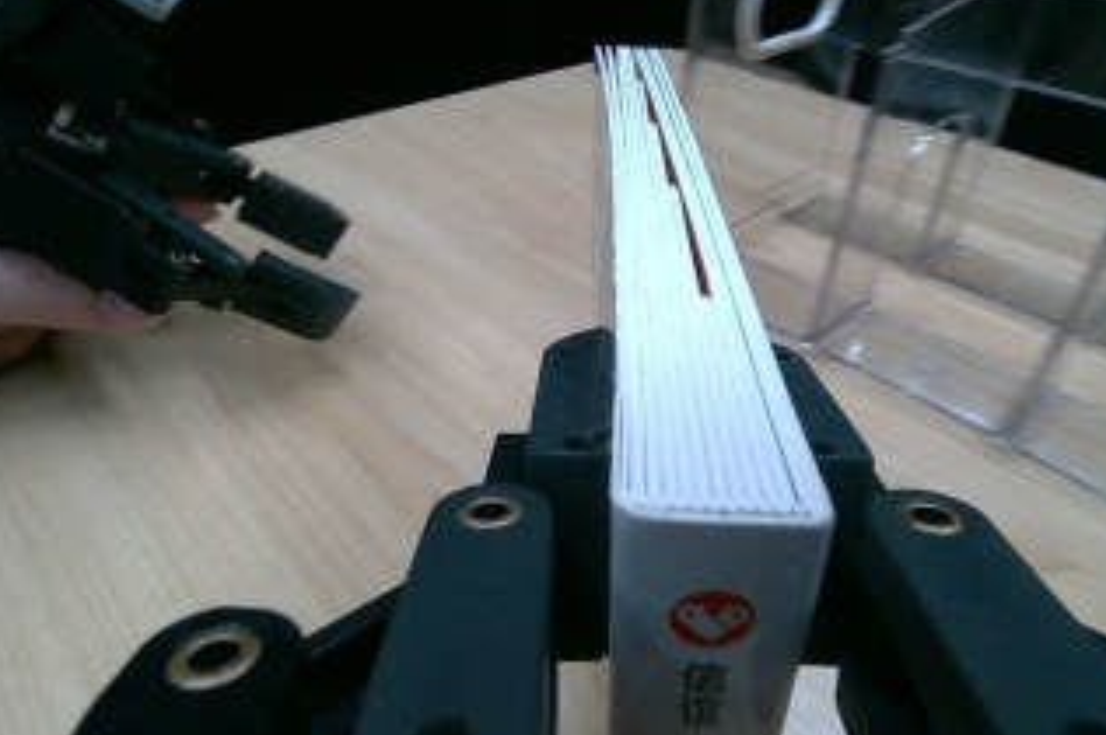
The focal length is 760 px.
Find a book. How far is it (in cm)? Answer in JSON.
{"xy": [687, 320], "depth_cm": 9.5}
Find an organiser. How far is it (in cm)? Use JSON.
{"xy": [1072, 229], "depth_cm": 41.4}
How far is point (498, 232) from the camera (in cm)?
38.3
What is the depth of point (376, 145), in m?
0.465
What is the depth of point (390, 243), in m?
0.371
